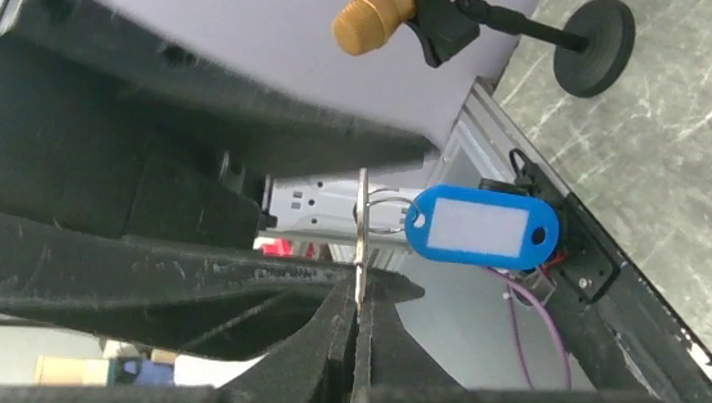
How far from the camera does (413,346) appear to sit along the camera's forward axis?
0.095 meters

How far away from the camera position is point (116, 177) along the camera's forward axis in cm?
17.3

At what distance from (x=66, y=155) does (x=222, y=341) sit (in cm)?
7.1

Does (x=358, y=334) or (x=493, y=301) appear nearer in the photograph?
(x=358, y=334)

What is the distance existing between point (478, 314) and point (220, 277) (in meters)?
0.657

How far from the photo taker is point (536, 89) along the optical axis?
0.719 metres

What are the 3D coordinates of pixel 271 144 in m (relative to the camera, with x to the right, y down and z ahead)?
(-0.027, -0.018, 0.181)

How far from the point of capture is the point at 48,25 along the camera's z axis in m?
0.153

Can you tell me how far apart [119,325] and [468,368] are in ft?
2.228

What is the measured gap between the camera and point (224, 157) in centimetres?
20.3

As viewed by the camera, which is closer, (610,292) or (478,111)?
(610,292)

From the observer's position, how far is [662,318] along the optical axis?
50.2cm

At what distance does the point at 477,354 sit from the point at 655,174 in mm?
347

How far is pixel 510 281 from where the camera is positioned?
0.682 m

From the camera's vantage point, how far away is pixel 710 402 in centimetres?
44.8

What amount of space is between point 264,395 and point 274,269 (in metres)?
0.080

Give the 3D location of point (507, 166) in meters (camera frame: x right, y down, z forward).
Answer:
(0.206, -0.047, 0.749)

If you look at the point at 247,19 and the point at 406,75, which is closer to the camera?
the point at 247,19

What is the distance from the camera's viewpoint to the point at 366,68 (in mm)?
799

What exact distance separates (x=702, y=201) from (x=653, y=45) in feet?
0.573

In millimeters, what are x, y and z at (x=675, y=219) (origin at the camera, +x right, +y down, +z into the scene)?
(299, 17, 505)

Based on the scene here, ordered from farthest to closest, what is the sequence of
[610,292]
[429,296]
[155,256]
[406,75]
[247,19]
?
[429,296] → [406,75] → [247,19] → [610,292] → [155,256]

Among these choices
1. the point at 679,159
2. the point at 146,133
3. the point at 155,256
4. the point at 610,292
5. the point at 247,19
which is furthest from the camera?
the point at 247,19
